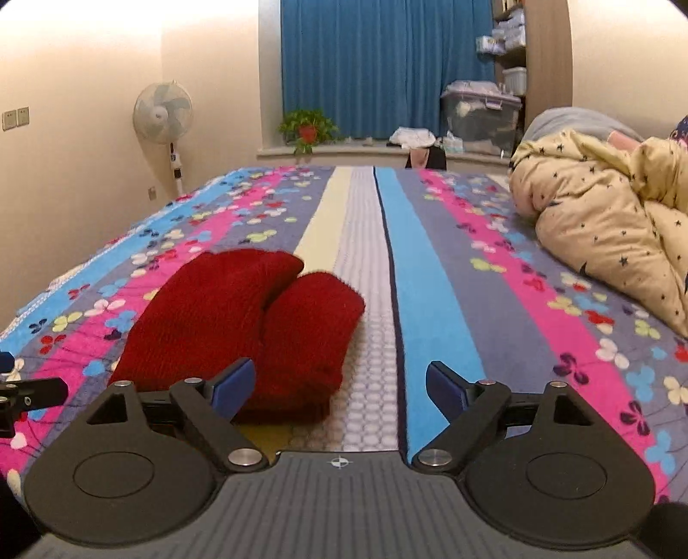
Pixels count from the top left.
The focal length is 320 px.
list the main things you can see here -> bed, folded red garment, star-print quilt, fan, potted plant, curtain, storage bin, shelf
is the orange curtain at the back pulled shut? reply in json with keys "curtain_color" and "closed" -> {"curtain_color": "blue, not orange", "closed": true}
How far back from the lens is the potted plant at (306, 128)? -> 7.0 ft.
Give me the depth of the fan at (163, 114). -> 5.3 ft.
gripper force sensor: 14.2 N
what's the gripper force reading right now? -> 14.2 N
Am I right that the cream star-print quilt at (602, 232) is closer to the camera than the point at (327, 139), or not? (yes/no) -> Yes.
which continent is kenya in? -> kenya is in africa.
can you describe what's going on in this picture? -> it's a bedroom seen over a gripper's black jaws, with a bed covered in a colorful striped and flowered sheet. a folded dark red garment lies on the bed, and a bunched-up cream quilt with stars is off to the right. in the back there's a blue curtain, a potted plant, a fan and a clear storage bin.
